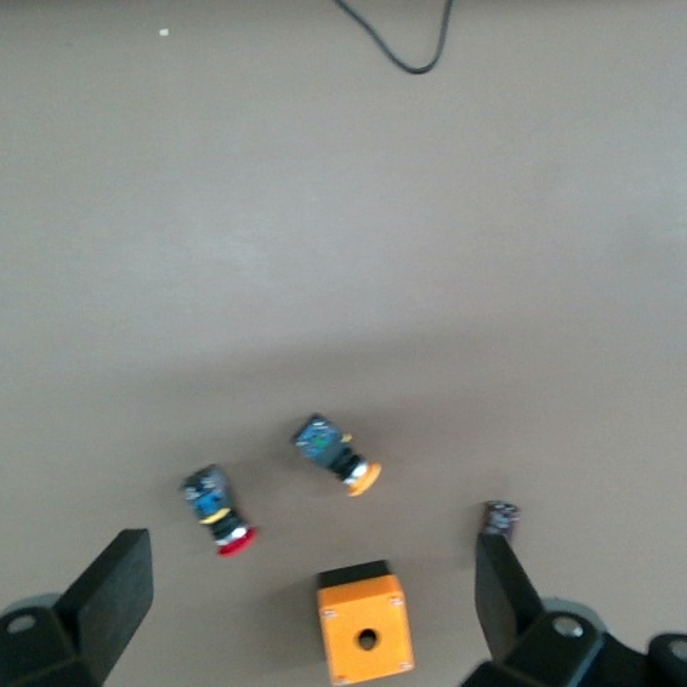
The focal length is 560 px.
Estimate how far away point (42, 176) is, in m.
0.480
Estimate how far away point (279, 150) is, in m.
0.504
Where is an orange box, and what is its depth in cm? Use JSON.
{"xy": [359, 597], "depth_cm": 49.5}
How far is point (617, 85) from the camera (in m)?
0.540
